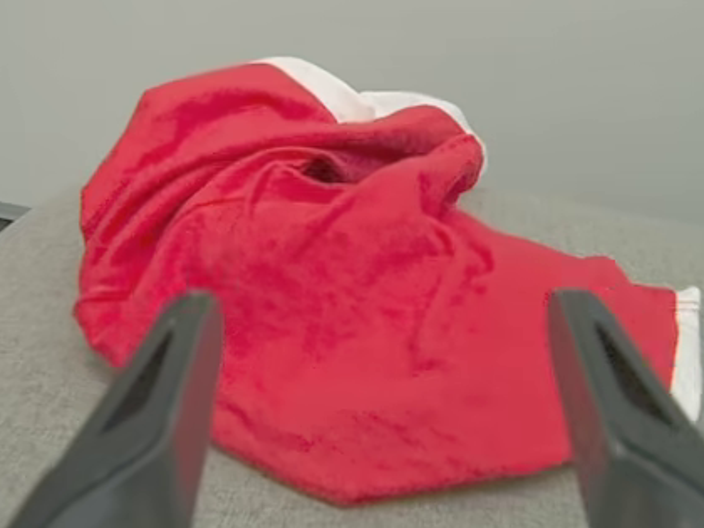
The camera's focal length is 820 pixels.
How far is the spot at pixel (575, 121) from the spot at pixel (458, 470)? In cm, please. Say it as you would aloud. Fifty-five centimetres
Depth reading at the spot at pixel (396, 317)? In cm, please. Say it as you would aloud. Twenty-six centimetres
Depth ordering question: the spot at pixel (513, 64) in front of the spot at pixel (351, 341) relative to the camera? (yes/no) No
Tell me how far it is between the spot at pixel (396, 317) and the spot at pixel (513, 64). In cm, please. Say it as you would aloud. Fifty centimetres
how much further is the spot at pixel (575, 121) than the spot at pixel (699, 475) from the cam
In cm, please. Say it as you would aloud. Sixty-five centimetres
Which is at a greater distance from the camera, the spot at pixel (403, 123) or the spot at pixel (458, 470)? The spot at pixel (403, 123)
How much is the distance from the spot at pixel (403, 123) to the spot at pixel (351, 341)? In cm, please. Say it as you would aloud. Fourteen centimetres
